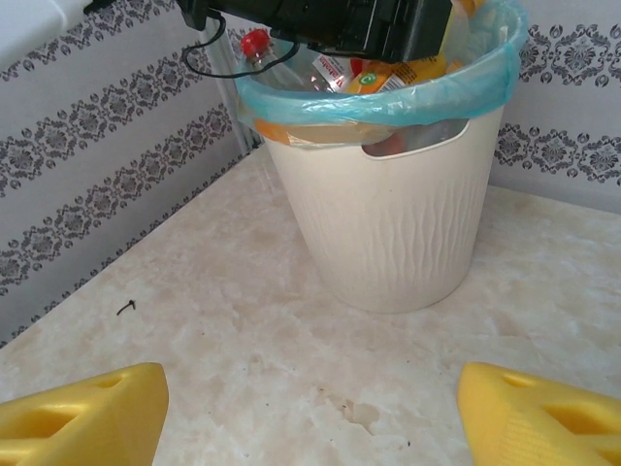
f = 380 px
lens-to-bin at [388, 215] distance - 36 centimetres
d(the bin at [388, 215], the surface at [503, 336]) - 21 centimetres
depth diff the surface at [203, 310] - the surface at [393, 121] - 27 centimetres
